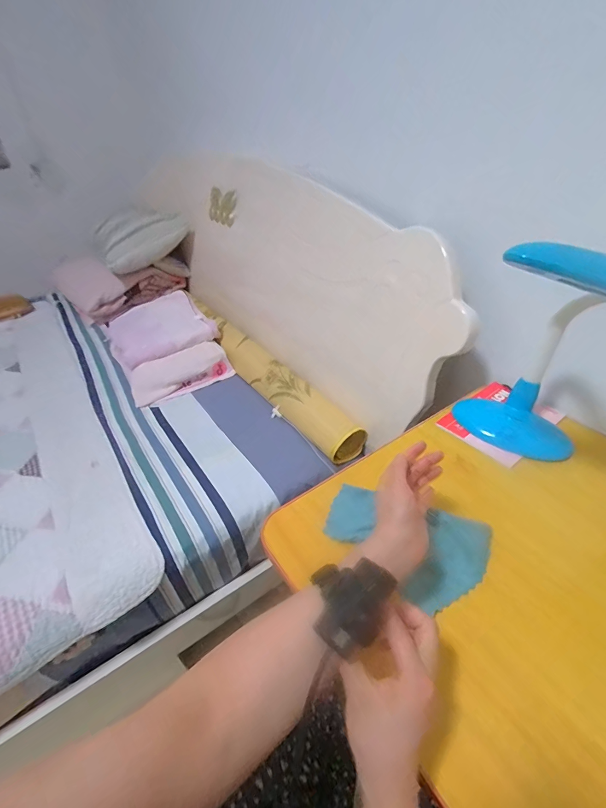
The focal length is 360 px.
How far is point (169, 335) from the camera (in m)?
1.270
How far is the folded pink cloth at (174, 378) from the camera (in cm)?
118.9
